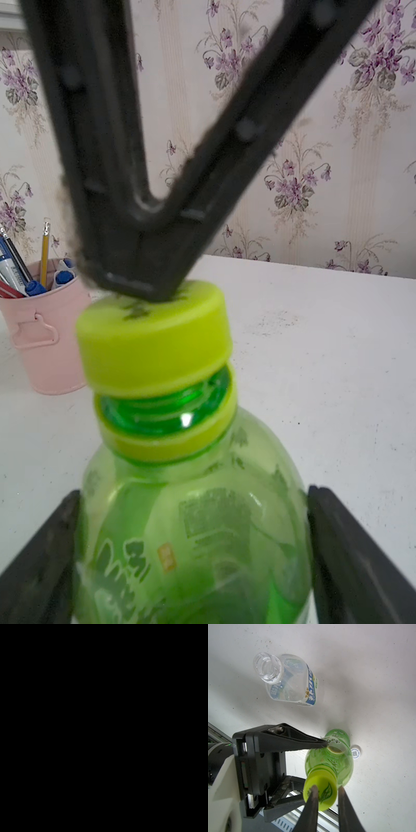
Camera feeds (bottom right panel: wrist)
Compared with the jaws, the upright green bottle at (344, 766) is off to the right.
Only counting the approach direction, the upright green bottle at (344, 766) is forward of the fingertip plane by 48 millimetres.
